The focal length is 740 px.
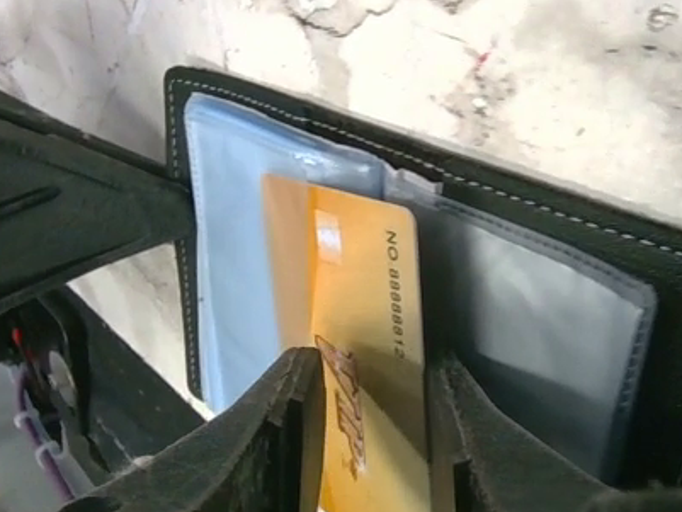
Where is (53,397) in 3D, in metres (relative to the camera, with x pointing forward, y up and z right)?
(0.405, -0.076, -0.152)

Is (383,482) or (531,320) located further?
(383,482)

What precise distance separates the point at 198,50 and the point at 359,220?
86 mm

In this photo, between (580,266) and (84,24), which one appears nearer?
(580,266)

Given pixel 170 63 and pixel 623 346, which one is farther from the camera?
pixel 170 63

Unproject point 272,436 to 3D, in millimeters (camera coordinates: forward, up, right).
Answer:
(99, -24, -9)

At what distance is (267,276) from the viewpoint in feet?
0.586

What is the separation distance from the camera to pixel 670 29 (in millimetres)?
98

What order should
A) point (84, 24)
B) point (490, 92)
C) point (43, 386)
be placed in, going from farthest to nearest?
1. point (43, 386)
2. point (84, 24)
3. point (490, 92)

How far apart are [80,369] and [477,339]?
0.270 meters

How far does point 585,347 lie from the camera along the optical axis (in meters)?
0.118

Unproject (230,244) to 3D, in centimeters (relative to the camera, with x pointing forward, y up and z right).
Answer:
(19.0, 0.3, -2.7)

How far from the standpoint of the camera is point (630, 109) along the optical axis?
10.6 cm

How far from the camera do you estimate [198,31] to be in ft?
0.646

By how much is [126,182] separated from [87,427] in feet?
0.727

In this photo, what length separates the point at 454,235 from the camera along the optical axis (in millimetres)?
136

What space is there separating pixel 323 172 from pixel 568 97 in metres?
0.057

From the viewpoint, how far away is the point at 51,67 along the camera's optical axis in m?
0.288

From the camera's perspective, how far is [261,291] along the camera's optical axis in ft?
0.602

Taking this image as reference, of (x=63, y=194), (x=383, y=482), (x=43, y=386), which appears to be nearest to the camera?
(x=383, y=482)

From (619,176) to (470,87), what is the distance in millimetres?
33

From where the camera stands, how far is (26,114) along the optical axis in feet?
0.666

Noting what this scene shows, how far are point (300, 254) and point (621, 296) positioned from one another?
0.073 metres
